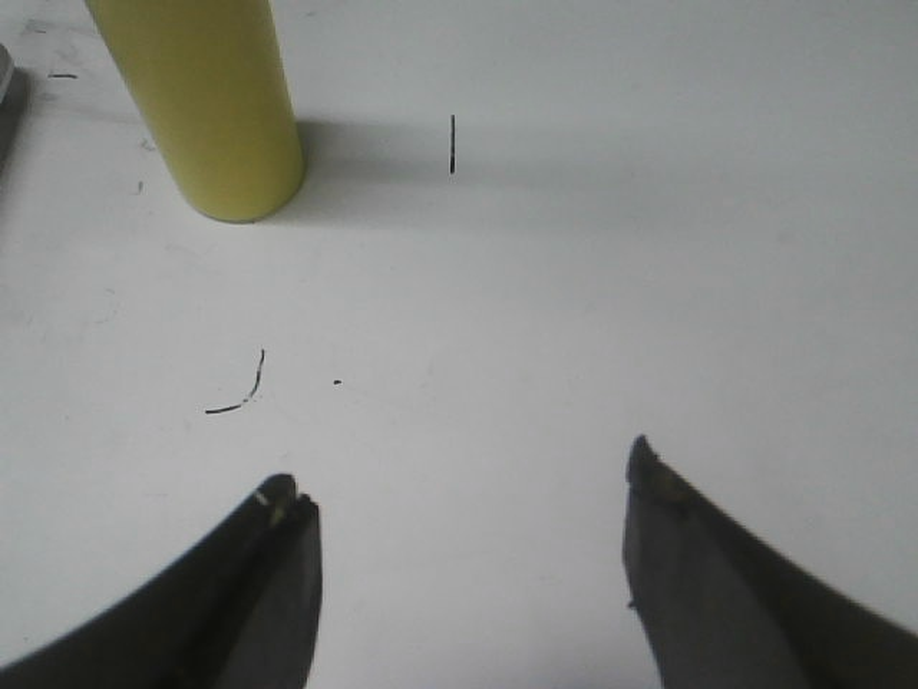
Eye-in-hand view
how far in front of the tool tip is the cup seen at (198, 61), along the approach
0.17 m
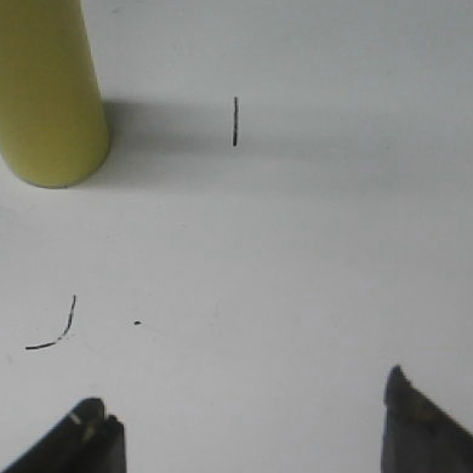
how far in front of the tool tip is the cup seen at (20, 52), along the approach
0.17 m
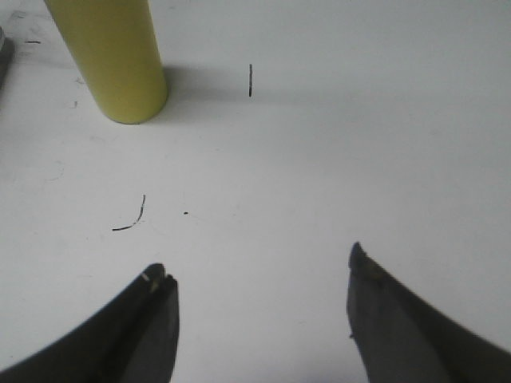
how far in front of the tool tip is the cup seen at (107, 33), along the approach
0.17 m
